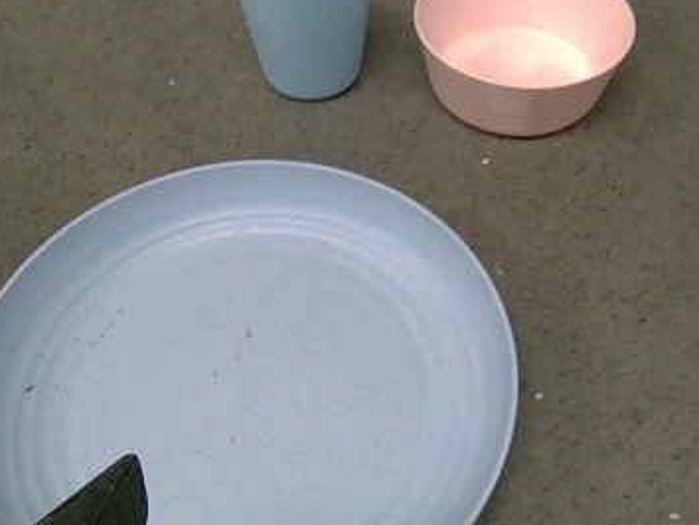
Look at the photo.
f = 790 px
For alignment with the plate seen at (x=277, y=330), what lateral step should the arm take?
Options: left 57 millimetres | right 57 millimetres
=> left 57 millimetres
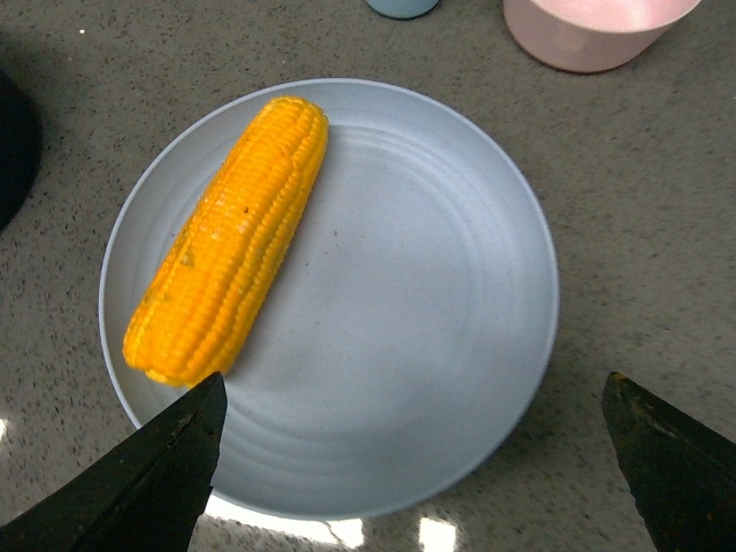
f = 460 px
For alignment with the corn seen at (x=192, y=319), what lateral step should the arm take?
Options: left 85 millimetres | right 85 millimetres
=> left 85 millimetres
